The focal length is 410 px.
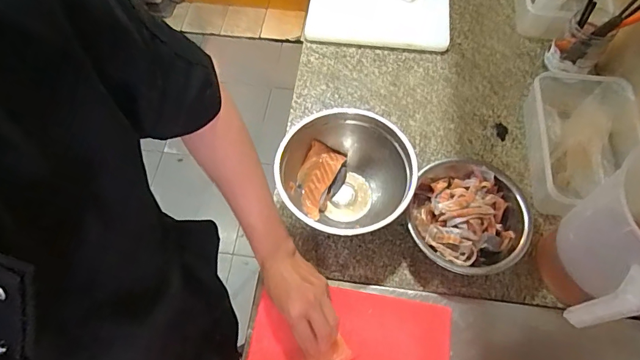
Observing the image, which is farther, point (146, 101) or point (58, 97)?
point (146, 101)

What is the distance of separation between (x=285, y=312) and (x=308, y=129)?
0.994 feet

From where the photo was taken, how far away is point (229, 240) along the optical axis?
5.501 feet

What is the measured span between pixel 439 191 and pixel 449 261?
0.119 metres

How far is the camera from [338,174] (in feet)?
2.358

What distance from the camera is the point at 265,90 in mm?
2031

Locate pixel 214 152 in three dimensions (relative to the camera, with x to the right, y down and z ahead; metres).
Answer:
(-0.133, -0.034, 0.519)

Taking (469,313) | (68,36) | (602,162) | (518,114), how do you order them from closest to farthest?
(68,36)
(469,313)
(602,162)
(518,114)

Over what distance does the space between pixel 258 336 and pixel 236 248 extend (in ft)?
3.617

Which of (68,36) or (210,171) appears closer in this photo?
(68,36)

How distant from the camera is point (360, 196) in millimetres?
706

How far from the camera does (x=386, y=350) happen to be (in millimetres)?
592

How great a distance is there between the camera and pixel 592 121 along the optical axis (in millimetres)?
714

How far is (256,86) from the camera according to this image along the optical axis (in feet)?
6.706

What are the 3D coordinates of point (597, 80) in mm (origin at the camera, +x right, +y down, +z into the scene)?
(504, -181, 749)

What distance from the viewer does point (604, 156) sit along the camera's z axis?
2.343 feet

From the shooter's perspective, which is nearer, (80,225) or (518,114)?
(80,225)

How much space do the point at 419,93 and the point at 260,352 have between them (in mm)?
564

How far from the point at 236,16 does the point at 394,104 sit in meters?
1.767

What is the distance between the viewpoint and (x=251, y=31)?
2256mm

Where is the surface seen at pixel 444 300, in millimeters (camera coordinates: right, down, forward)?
(193, 187, 637)

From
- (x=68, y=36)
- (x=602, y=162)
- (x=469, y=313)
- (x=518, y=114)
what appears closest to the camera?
(x=68, y=36)

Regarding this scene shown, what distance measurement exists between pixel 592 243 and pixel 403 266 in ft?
0.869
